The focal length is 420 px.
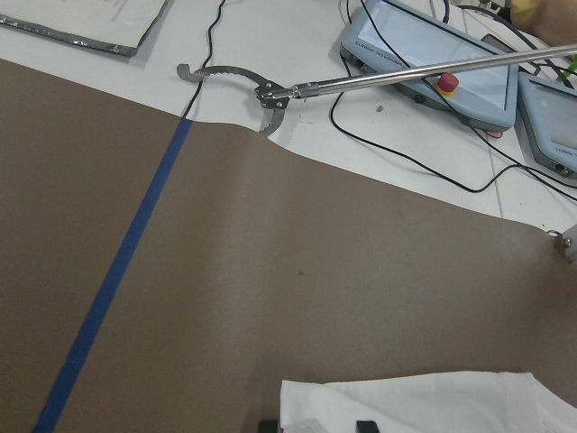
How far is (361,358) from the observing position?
0.284 meters

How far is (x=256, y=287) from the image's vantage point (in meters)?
0.291

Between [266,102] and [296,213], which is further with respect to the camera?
[266,102]

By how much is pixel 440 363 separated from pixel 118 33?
0.544 m

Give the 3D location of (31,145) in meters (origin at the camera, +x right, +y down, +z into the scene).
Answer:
(-0.187, -0.053, 0.304)

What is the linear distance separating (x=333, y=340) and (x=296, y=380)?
0.038 m

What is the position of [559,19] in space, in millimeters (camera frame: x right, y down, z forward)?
(654, -483, 1006)

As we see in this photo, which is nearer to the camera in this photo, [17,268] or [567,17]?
[17,268]

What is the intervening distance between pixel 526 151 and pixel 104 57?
63.5 cm

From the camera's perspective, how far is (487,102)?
660 millimetres

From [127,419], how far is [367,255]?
0.201 metres

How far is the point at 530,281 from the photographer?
1.207 ft

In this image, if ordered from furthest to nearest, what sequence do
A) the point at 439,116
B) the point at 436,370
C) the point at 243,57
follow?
the point at 439,116, the point at 243,57, the point at 436,370

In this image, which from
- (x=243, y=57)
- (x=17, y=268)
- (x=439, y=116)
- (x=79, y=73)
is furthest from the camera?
(x=439, y=116)

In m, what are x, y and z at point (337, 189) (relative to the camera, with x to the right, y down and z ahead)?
(0.042, -0.025, 0.365)

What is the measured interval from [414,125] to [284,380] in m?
0.477

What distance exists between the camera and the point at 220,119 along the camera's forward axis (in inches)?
20.56

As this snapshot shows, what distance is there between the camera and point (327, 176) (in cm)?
37.0

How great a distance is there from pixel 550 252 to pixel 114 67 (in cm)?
52.8

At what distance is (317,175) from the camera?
36.7 centimetres

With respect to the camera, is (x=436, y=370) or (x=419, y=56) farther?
(x=419, y=56)

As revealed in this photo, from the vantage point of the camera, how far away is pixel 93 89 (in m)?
0.350

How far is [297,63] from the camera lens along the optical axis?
0.631 metres
